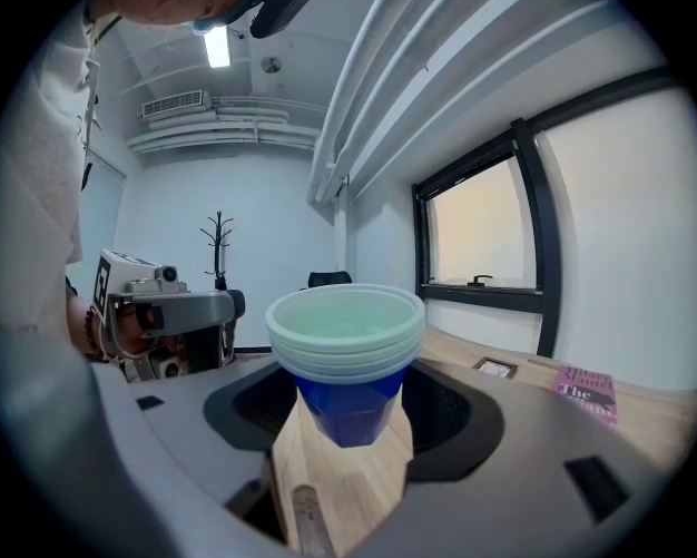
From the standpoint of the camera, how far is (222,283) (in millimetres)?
1633

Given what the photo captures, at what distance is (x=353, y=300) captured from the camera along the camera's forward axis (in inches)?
3.84

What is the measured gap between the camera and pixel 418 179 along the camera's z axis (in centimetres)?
121.9

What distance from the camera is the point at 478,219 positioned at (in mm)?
869

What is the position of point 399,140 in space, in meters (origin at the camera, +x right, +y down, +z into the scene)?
(0.380, -1.036, 0.999)

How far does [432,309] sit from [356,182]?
1.502m

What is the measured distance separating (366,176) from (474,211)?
110.9 cm

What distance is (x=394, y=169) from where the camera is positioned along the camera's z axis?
114.9 centimetres

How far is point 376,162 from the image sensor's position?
130.4 cm

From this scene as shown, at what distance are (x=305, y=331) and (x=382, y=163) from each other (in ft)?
5.387

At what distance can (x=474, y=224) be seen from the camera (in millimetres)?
898

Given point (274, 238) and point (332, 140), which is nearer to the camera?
point (332, 140)

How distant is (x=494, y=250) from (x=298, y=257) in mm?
2014

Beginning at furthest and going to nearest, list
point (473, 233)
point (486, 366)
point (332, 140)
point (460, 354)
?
point (332, 140) > point (473, 233) > point (460, 354) > point (486, 366)

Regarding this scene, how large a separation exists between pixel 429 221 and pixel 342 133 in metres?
1.957

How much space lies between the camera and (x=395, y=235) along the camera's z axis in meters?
1.281

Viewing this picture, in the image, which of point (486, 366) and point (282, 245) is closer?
point (486, 366)

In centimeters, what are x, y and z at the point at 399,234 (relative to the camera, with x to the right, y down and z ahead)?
(41.1, -36.1, 129.0)

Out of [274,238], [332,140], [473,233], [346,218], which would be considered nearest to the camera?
[473,233]

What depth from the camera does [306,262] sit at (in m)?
2.140

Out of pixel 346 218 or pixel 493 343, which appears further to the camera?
pixel 346 218

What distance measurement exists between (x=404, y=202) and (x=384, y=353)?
149.9 centimetres

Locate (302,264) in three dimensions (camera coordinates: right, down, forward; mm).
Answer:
(-603, -188, 2121)
